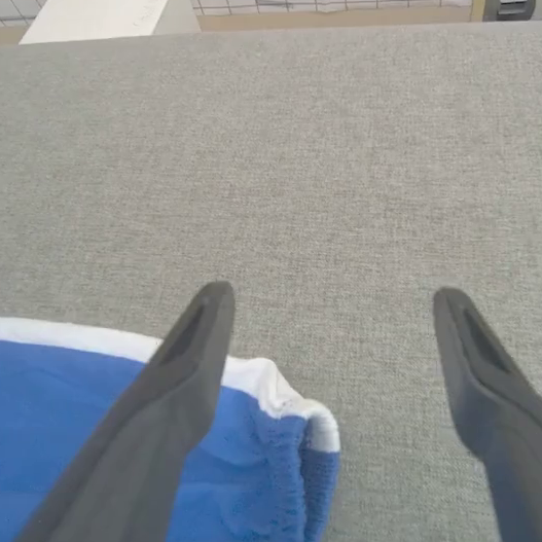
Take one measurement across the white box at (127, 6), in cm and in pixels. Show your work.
Physical size ≈ 23.8 cm
Edges: (39, 13), (189, 2)
Size in the image = √((189 − 39)² + (13 − 2)²) = 150 px
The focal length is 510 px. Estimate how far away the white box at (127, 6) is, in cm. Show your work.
Depth = focal length × physical size / size in the image = 510 × 23.8 / 150 = 80.9 cm
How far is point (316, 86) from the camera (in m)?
0.288
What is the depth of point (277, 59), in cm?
31.2
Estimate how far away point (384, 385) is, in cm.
18.7
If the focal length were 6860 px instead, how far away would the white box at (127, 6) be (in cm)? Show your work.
Depth = focal length × physical size / size in the image = 6860 × 23.8 / 150 = 1088.5 cm
